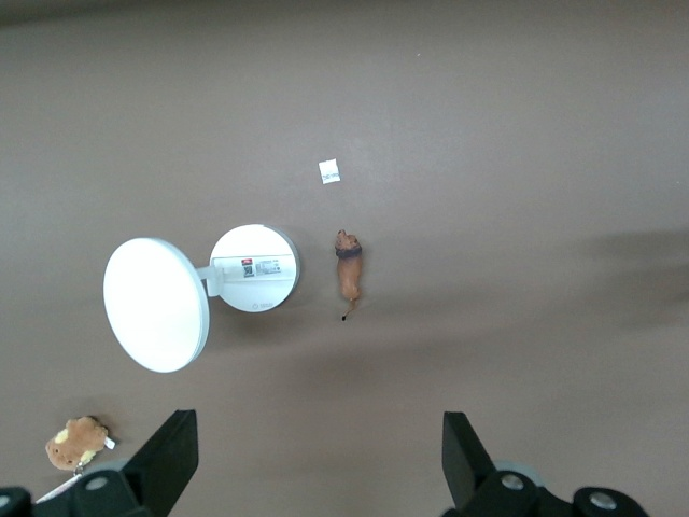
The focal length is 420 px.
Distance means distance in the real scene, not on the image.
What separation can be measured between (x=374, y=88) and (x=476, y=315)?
33.9 centimetres

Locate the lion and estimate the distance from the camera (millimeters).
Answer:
(350, 274), 537 millimeters

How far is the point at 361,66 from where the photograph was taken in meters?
0.551

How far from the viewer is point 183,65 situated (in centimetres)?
56.0

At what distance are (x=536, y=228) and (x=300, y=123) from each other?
0.351 m

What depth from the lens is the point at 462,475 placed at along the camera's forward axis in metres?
0.121

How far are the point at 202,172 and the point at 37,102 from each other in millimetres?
251

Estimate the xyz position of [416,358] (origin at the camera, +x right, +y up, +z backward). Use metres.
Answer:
(0.097, -0.135, -0.594)

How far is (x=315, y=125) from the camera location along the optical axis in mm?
562

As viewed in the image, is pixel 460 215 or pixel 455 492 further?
pixel 460 215

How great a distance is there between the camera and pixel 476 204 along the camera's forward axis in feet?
1.857

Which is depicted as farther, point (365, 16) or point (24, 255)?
point (24, 255)

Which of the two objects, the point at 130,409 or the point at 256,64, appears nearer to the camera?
the point at 256,64

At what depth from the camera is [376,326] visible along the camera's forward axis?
0.591 m

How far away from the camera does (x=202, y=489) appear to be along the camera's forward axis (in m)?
0.632

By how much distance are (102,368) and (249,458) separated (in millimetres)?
255

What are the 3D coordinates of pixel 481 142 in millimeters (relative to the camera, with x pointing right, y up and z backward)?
(179, 161, -556)

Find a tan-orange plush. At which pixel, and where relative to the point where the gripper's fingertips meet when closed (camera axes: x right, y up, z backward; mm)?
(78, 441), offset (-383, -197, -438)

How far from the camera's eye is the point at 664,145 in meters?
0.547
